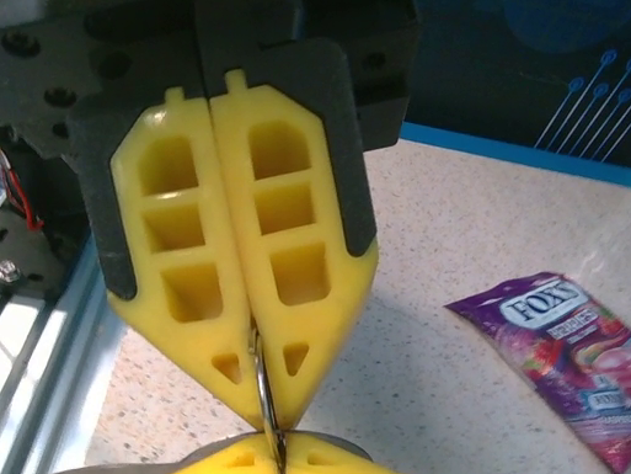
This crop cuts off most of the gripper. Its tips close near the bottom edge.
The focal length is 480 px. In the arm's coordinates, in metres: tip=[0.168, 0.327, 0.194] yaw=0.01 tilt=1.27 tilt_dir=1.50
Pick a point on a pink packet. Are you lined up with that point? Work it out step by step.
Pink packet: at (597, 373)
Spot straight below the gripper: (282, 459)
Error right in the picture ≈ 0.272 m
Error up in the picture ≈ 0.158 m
Picture right, in the arm's axes = (cos(yaw), sin(yaw)) = (cos(0.01), sin(0.01)) = (1.000, 0.010)
Picture up, in the arm's axes = (-sin(yaw), cos(yaw)) = (-0.010, 1.000)
Move = error right × picture right + error up × picture up = 0.272 × (1.000, 0.010) + 0.158 × (-0.010, 1.000) = (0.270, 0.161) m
Goal = tip + move = (0.168, 0.327) + (0.270, 0.161) = (0.438, 0.488) m
Length of the move = √(0.270² + 0.161²) = 0.314 m
Lined up (within 0.02 m)? 0.314 ≥ 0.02, so no
